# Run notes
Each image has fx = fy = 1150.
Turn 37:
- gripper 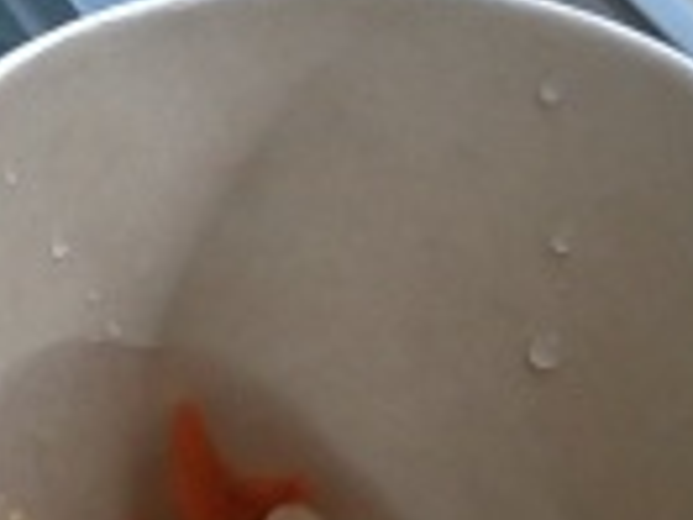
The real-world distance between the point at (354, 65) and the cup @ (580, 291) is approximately 1.2 inches.
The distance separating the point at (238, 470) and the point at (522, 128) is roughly 2.2 inches.
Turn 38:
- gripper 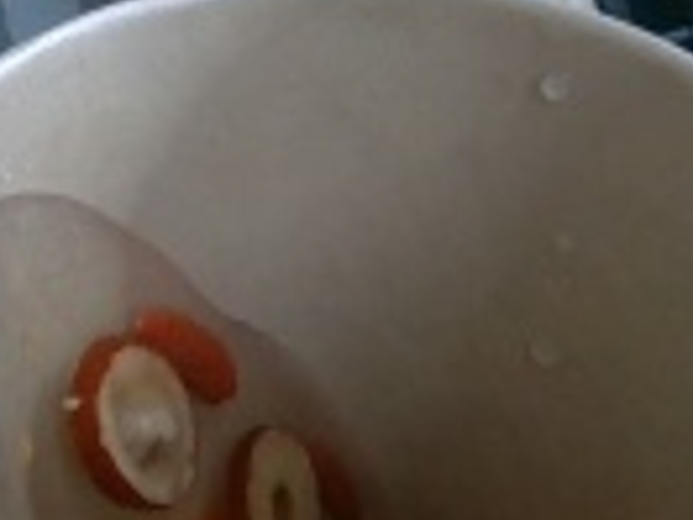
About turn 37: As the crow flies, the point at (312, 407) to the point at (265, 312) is 0.6 inches.
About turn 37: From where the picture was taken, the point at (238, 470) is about 5.4 inches away.
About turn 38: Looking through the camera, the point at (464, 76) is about 4.3 inches away.
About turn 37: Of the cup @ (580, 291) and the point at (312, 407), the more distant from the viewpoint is the point at (312, 407).
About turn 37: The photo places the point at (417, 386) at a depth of 5.1 inches.
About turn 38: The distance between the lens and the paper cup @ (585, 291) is 4.4 inches.
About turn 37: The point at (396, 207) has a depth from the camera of 4.7 inches.
